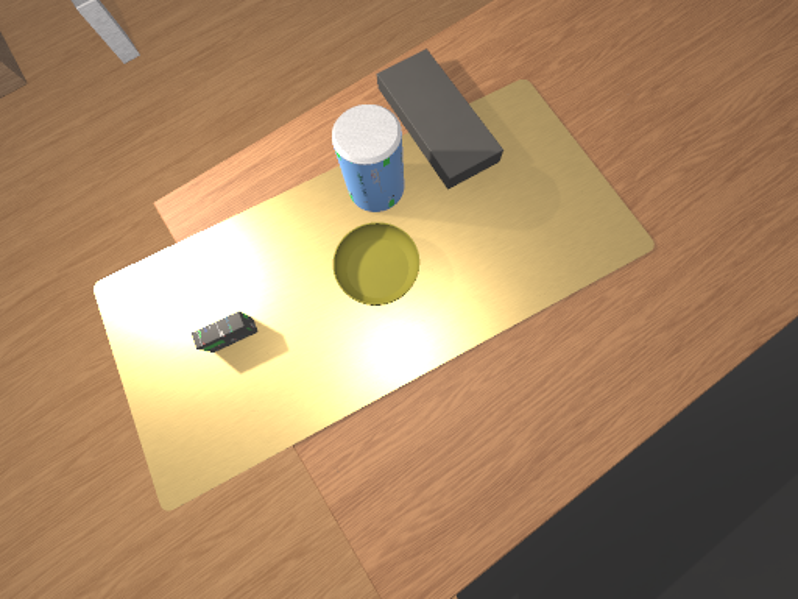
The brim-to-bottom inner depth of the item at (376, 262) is 0.021 meters.
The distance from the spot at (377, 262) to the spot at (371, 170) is 0.112 meters.
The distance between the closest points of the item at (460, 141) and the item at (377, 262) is 0.090 meters.
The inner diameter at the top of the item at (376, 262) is 0.100 meters.
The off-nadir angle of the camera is 15 degrees.
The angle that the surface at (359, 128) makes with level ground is 0 degrees.
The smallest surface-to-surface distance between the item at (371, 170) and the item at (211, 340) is 0.192 meters.
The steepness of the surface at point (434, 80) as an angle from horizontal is 0 degrees.
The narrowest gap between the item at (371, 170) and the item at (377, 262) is 0.026 meters.
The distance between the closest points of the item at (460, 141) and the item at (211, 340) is 0.296 meters.
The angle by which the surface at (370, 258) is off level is 0 degrees.
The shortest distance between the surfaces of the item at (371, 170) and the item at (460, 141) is 0.042 meters.
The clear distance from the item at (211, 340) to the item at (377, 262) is 0.112 meters.
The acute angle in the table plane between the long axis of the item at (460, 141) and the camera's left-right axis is 60 degrees.
